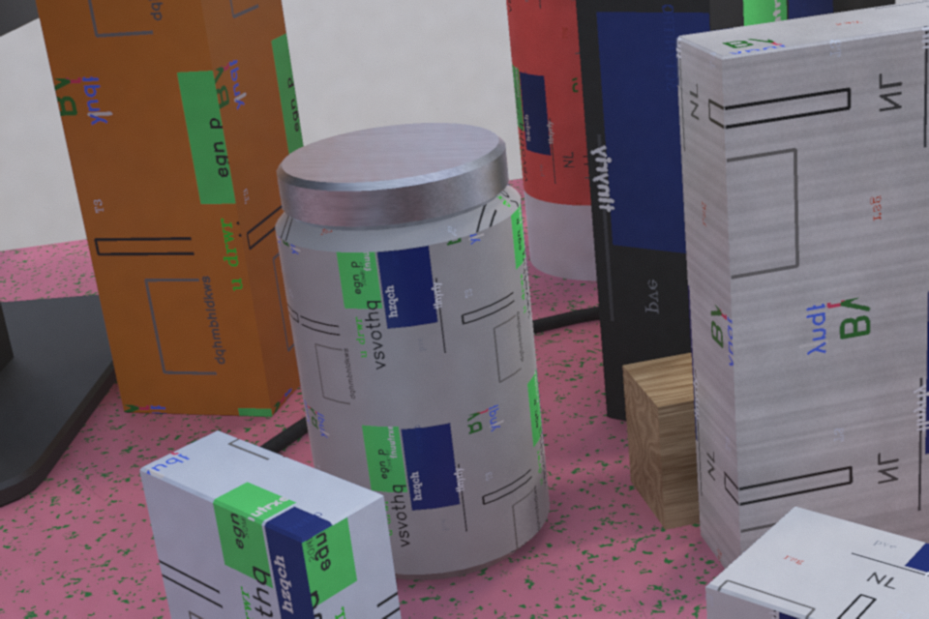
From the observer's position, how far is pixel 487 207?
42.3cm

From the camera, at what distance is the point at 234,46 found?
55.1 centimetres

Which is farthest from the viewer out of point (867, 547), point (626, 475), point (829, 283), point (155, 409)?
point (155, 409)

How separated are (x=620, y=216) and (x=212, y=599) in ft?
0.73

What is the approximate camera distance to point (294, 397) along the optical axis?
0.60 meters

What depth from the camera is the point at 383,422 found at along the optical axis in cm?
42.9

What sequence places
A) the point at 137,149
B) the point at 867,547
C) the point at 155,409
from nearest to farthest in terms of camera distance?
the point at 867,547
the point at 137,149
the point at 155,409

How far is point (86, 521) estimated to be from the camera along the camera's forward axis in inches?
20.41

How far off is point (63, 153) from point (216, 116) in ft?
8.37

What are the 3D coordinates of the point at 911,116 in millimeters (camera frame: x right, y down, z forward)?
(124, -54, 385)

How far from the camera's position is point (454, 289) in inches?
16.38

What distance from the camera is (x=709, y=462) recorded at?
0.44 metres

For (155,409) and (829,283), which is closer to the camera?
(829,283)

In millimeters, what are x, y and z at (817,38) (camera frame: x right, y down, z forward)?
(96, -74, 378)

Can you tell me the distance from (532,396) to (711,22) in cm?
14.0

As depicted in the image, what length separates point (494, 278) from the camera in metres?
0.42

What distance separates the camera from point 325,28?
125.19 inches

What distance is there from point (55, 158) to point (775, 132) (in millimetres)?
2765

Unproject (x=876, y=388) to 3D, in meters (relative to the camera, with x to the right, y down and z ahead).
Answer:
(0.123, 0.024, 0.413)

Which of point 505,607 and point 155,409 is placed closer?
point 505,607

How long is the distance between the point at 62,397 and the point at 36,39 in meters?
2.45

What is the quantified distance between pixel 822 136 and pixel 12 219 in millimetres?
2780

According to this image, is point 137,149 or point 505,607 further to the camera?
point 137,149
